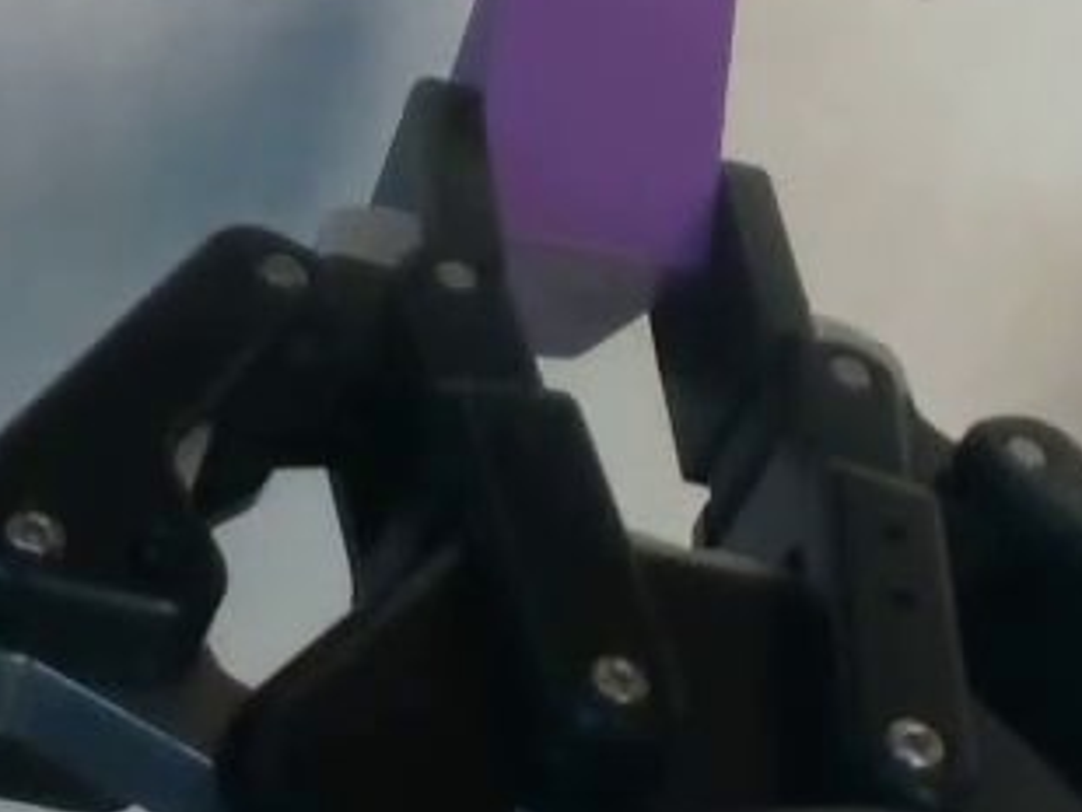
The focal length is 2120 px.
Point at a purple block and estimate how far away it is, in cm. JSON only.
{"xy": [600, 29], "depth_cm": 23.1}
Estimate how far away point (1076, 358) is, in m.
0.352
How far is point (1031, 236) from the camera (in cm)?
33.8
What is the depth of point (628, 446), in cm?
35.7
